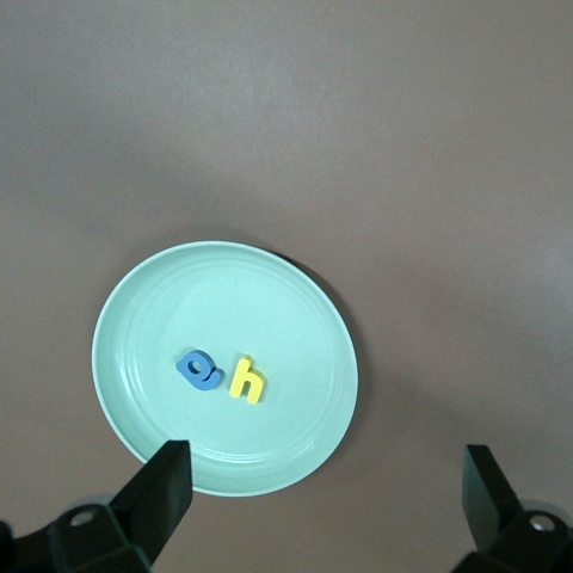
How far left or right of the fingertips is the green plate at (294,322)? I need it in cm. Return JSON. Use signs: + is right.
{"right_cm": -3.7}
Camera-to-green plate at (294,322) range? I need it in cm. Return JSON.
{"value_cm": 35.0}
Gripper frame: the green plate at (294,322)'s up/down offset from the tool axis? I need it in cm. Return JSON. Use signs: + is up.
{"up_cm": 2.2}
